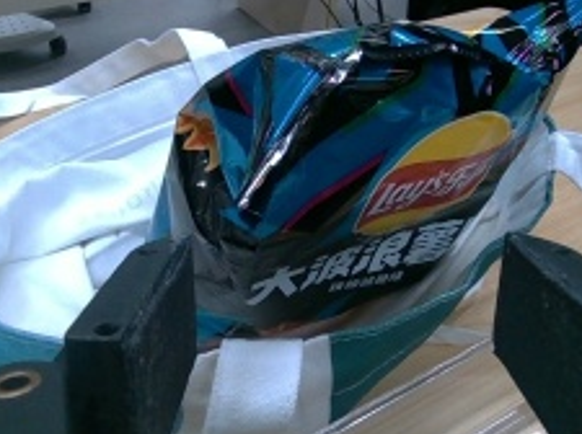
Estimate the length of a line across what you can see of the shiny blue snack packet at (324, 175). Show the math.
Actual span ≈ 14.6 cm
Edge pixels: (155, 220), (541, 119)
Apparent span = sqrt((541 - 155)^2 + (220 - 119)^2) = 399 px
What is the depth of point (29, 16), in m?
1.765
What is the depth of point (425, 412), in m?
0.271
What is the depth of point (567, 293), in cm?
8.1
